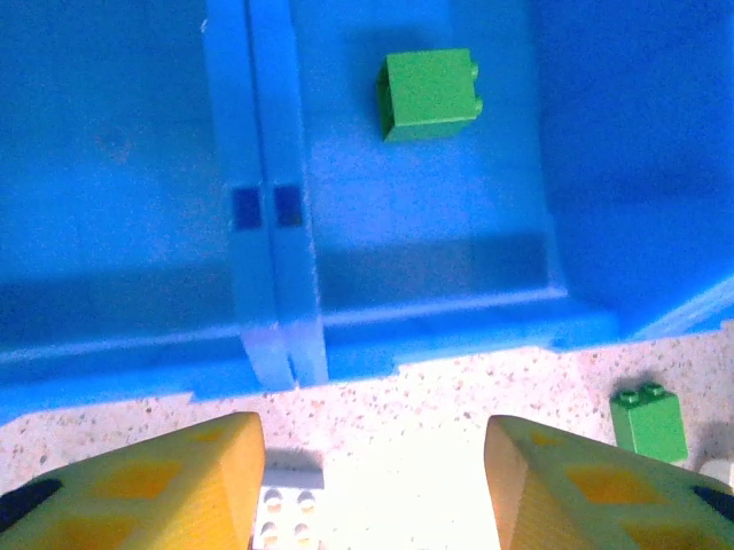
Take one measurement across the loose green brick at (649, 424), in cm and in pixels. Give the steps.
Physical size: about 3.6 cm
Edges: (614, 430), (681, 419)
Apparent size = sqrt((681 - 614)^2 + (430 - 419)^2) = 68 px
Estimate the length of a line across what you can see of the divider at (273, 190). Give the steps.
Physical size: about 1.9 cm
Edges: (229, 196), (305, 187)
Apparent size = sqrt((305 - 229)^2 + (196 - 187)^2) = 77 px
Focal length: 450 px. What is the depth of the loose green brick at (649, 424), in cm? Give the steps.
Distance from the camera = focal length * physical size / apparent size = 450 * 3.6 / 68 = 23.8 cm
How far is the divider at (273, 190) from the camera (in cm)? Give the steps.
Distance from the camera = focal length * physical size / apparent size = 450 * 1.9 / 77 = 11.1 cm
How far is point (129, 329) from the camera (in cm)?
21.4
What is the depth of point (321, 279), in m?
0.226
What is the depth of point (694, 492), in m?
0.061
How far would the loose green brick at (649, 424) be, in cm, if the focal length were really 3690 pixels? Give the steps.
Distance from the camera = focal length * physical size / apparent size = 3690 * 3.6 / 68 = 195.4 cm
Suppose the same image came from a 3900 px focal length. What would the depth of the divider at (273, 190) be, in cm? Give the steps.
Distance from the camera = focal length * physical size / apparent size = 3900 * 1.9 / 77 = 96.2 cm
